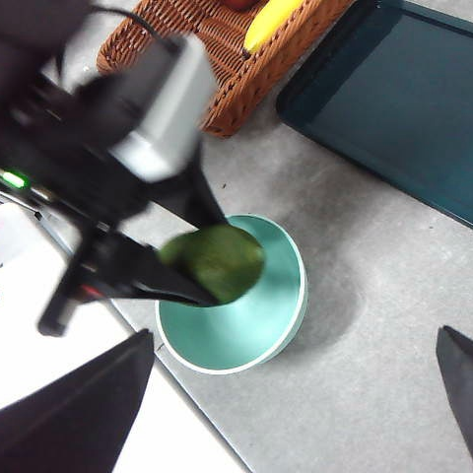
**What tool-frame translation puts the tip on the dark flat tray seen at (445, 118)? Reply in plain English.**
Your fingertips get to the dark flat tray if you move the hand 12.6 cm right, 2.8 cm up and 28.0 cm forward.

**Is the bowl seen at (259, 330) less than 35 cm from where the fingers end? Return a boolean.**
true

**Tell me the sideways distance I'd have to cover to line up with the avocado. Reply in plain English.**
Laterally, the avocado lies away from the gripper tips by 5.0 cm left.

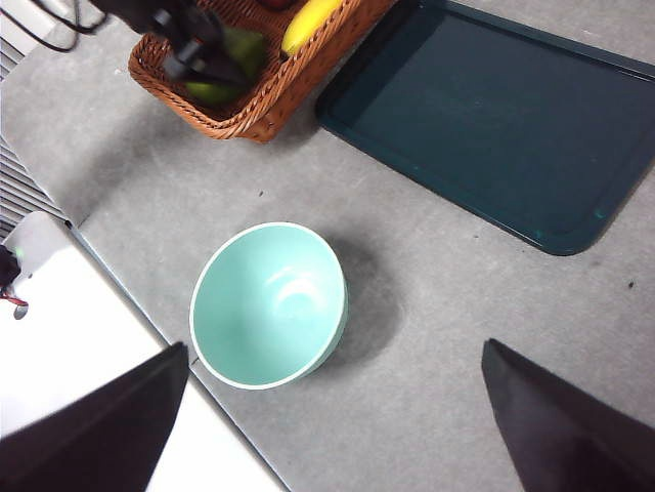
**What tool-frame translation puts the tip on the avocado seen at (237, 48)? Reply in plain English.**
Your fingertips get to the avocado seen at (237, 48) if you move the hand 9.5 cm left, 8.7 cm up and 38.5 cm forward.

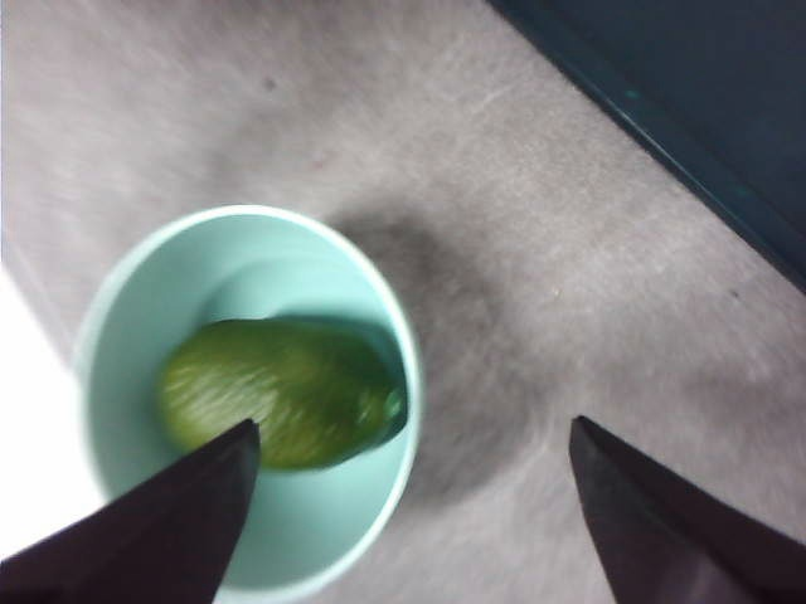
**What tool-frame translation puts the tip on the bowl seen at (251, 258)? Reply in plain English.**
Your fingertips get to the bowl if you move the hand 6.1 cm left, 1.0 cm up and 9.9 cm forward.

